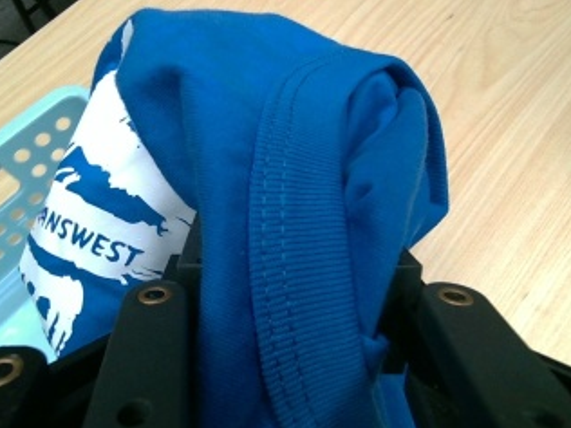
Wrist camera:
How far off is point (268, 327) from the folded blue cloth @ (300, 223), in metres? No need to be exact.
0.02 m

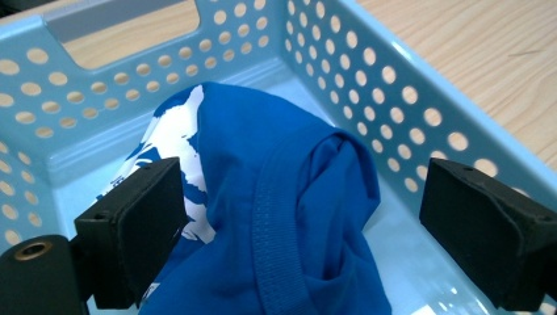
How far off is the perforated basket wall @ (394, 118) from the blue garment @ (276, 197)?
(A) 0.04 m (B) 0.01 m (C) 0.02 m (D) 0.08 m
D

